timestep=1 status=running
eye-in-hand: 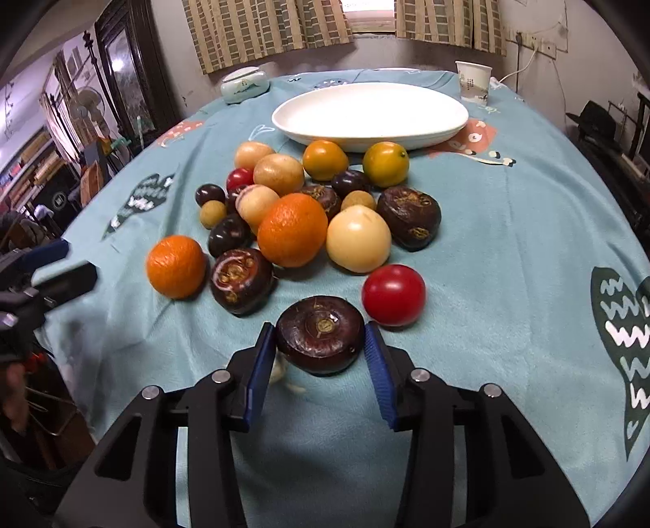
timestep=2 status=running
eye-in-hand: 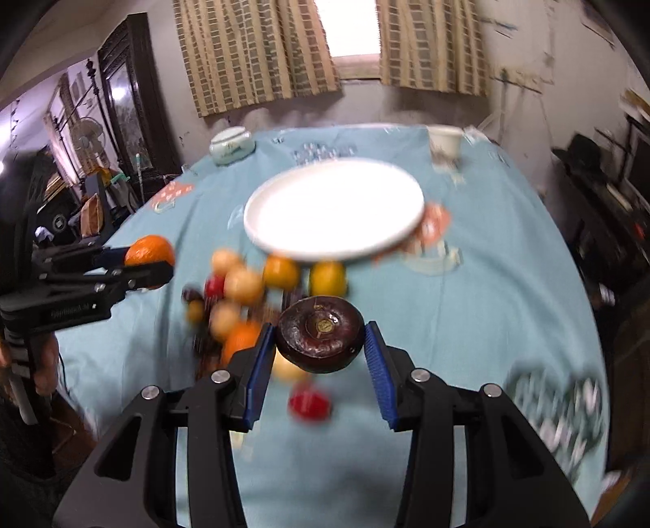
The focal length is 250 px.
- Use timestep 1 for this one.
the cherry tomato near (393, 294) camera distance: 11.3 centimetres
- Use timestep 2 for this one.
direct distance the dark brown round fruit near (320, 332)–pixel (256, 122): 144.2 centimetres
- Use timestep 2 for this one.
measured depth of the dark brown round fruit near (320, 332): 11.1 centimetres
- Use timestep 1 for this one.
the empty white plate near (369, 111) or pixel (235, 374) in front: Pixel (235, 374)
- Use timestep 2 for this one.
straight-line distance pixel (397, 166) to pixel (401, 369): 45.5 centimetres
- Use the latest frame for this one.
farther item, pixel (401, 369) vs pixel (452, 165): Pixel (452, 165)
